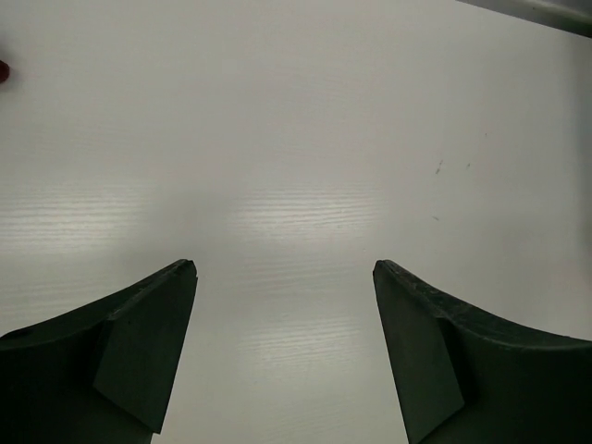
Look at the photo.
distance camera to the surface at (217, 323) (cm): 30
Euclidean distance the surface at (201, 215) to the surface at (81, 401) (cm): 23
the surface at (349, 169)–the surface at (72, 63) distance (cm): 24
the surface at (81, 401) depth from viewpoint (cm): 7
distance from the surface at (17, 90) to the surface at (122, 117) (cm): 7
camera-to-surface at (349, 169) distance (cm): 35
